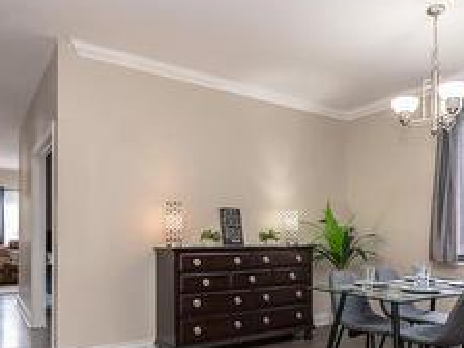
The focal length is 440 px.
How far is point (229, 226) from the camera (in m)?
4.537
